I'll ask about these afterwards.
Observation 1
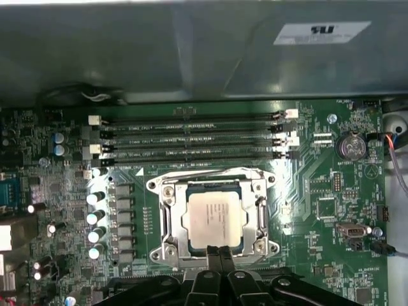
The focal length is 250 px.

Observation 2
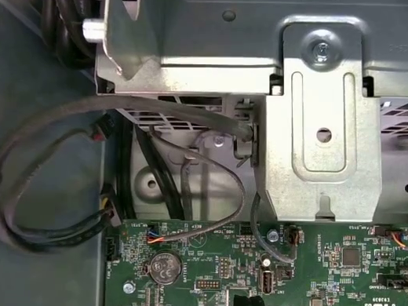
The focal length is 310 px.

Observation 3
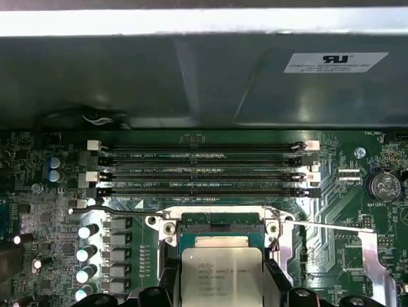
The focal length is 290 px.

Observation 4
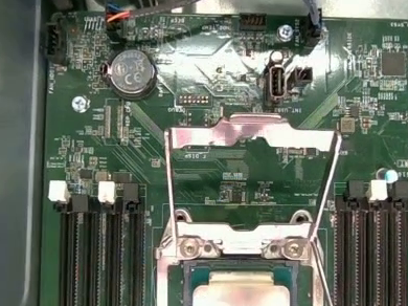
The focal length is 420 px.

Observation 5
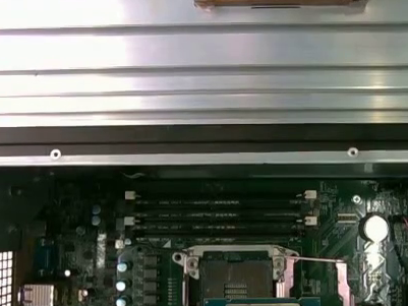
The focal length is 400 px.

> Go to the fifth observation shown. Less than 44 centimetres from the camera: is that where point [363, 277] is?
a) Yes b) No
a
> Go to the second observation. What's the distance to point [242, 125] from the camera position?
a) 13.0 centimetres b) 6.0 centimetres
a
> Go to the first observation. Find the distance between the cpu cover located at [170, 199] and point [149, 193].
1.8 centimetres
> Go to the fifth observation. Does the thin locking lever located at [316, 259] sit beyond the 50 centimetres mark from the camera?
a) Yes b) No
b
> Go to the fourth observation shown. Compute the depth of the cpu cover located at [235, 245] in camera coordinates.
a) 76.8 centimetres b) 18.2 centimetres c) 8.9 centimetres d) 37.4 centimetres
b
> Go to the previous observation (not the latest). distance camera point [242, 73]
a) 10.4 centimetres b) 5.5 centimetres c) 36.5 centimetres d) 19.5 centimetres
d
